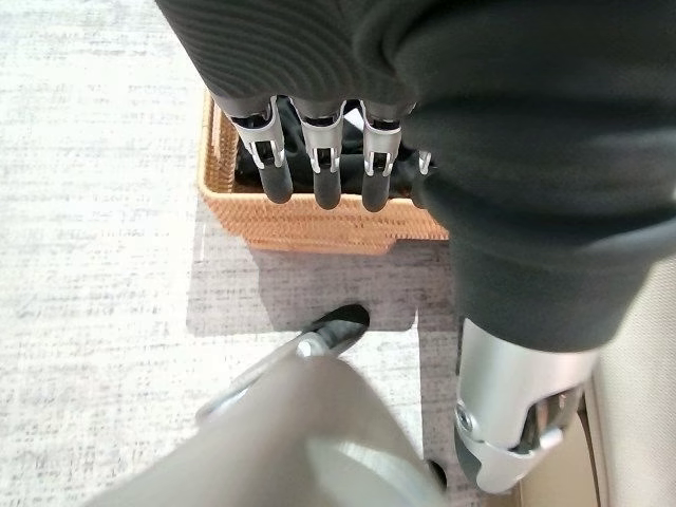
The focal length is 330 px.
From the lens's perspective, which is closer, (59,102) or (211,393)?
(211,393)

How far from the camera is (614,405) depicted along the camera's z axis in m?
0.345

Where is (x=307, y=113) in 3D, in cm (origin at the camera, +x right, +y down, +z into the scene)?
(-1.5, -6.3, 13.2)

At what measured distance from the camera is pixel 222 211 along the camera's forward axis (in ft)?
1.333

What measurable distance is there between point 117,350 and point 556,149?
2.151 ft

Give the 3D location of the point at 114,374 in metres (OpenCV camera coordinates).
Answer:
(-0.370, 0.164, 0.535)

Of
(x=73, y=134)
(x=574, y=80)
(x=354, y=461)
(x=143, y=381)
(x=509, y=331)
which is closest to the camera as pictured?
(x=574, y=80)

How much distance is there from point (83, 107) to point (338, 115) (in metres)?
0.783

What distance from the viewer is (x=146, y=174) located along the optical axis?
0.639 meters

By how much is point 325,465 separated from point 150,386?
48.8cm

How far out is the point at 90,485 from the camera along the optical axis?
1.606 ft

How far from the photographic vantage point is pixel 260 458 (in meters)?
0.160

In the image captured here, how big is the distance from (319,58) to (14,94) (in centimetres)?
92.7

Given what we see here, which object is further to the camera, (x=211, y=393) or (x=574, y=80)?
(x=211, y=393)

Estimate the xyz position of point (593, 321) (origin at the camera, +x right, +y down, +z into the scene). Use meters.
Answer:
(0.047, 0.009, 0.064)

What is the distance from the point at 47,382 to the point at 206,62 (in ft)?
2.158

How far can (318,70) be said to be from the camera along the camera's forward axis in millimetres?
76

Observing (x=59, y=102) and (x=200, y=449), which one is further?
(x=59, y=102)

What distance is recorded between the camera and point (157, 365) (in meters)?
0.546

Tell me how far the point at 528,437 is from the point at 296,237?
45.1cm

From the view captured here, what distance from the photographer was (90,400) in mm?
521

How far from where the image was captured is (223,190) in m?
0.480

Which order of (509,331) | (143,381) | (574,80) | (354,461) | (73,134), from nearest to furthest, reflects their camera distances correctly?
(574,80), (509,331), (354,461), (143,381), (73,134)
